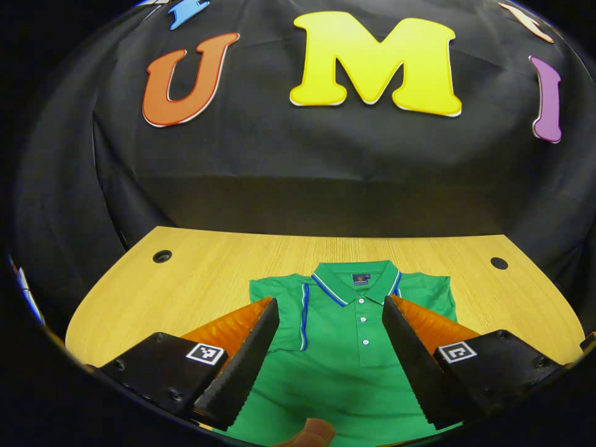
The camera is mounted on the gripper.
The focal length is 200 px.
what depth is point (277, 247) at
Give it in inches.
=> It's about 19.3 in away.
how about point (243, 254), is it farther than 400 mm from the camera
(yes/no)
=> yes
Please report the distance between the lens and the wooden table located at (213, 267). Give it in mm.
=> About 440 mm.
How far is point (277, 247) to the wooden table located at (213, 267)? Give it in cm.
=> Best guess: 16.9 cm.
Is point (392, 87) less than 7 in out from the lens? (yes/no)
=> no
